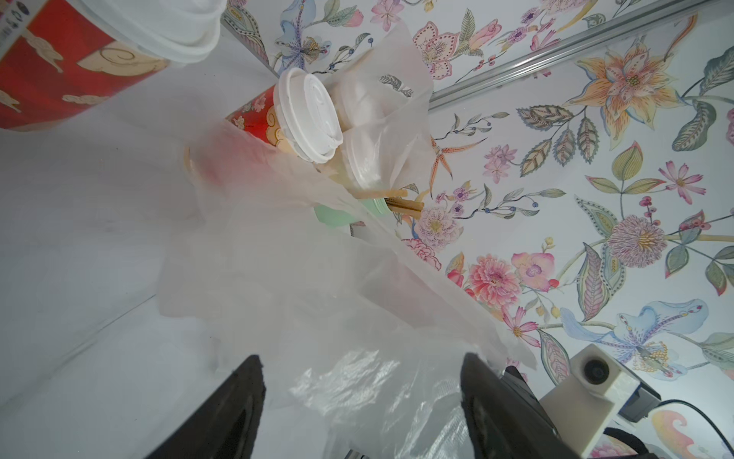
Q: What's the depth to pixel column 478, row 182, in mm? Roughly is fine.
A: 681 millimeters.
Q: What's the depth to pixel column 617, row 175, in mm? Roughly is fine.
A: 570 millimeters.
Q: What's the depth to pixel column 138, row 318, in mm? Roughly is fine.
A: 233 millimeters.
